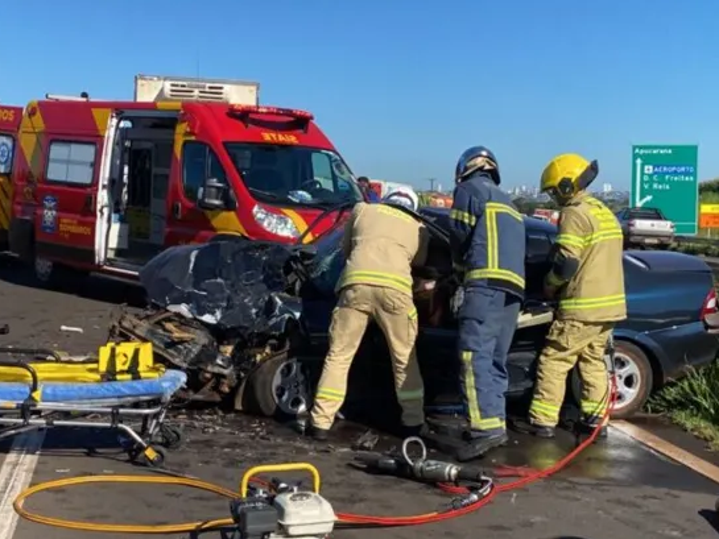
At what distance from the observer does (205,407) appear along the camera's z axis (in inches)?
276

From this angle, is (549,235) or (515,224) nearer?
(515,224)

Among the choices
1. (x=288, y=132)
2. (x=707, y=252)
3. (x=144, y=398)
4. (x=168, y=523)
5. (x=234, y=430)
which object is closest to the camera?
(x=168, y=523)

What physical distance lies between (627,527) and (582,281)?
208cm

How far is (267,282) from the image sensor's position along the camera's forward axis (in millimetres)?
7210

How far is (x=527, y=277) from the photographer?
7.06 metres

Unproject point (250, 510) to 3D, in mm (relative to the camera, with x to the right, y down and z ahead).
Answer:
(-417, 919, 3764)

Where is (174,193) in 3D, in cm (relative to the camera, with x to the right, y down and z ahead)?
(-215, -89, 1148)

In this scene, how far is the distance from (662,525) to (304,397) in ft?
8.95

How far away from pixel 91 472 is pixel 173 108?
6998 mm

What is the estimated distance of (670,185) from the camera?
16.6m

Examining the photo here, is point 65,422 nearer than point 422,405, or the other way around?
point 65,422

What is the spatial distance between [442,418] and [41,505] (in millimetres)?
2918

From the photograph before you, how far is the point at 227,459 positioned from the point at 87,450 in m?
0.83

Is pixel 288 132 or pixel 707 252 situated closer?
pixel 288 132

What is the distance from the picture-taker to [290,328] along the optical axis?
6932 millimetres

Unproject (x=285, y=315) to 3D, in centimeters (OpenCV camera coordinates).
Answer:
(-52, 32, 692)

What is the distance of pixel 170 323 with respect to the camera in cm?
685

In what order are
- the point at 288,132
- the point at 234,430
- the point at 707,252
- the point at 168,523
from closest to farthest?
the point at 168,523 → the point at 234,430 → the point at 288,132 → the point at 707,252

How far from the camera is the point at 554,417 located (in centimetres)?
659

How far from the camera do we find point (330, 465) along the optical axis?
581 cm

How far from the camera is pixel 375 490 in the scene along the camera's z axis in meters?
5.33

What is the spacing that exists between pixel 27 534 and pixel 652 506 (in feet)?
10.2
